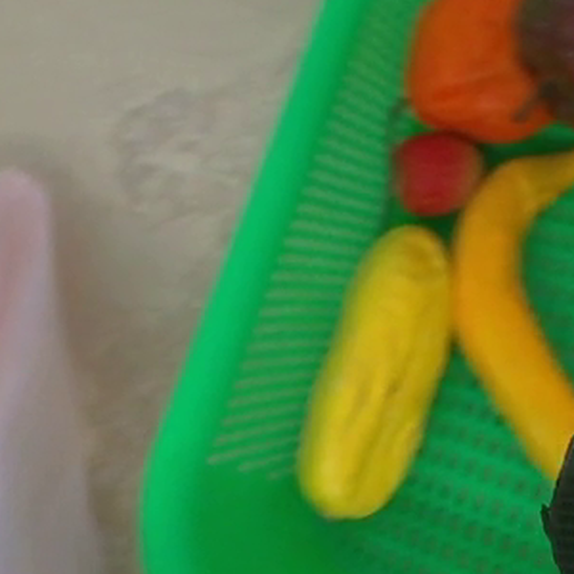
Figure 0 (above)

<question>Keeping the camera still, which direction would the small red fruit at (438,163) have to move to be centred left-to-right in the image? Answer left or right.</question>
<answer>left</answer>
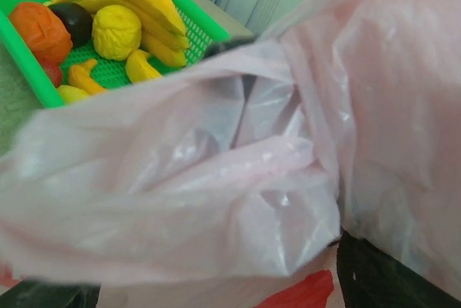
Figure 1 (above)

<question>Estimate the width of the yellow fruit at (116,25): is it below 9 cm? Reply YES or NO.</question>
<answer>YES</answer>
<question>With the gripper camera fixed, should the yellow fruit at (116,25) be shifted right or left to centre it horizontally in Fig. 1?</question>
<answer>right</answer>
